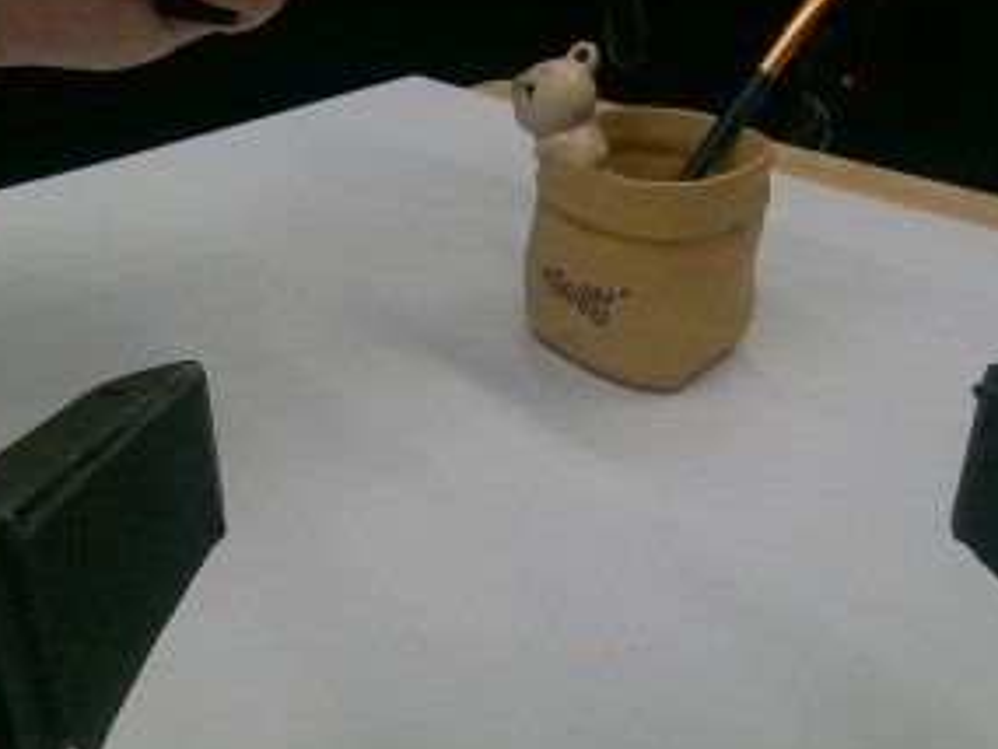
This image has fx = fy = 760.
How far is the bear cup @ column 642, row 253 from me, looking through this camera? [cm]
about 23.6cm
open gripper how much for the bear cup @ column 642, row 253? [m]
about 0.076m
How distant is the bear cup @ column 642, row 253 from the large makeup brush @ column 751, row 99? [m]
about 0.069m
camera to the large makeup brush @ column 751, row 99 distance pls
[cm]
about 25.3cm
